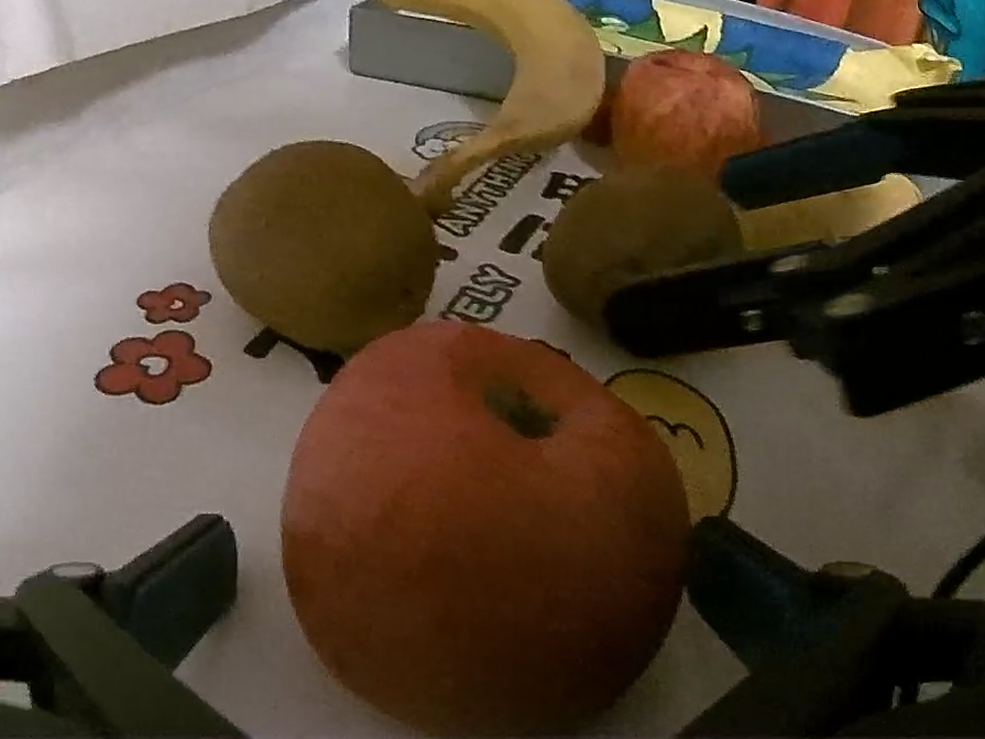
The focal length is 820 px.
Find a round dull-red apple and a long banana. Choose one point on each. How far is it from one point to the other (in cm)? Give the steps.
Round dull-red apple: pixel (488, 526), depth: about 10.7 cm
Long banana: pixel (561, 69), depth: about 31.5 cm
Difference in the image plane: about 13.6 cm
Depth difference = 31.5 - 10.7 = 20.8 cm
Distance = sqrt(difference in the image plane^2 + depth difference^2) = sqrt(13.6^2 + 20.8^2) = 24.9 cm
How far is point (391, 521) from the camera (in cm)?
10.9
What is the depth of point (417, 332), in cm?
13.7
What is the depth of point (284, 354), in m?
0.22
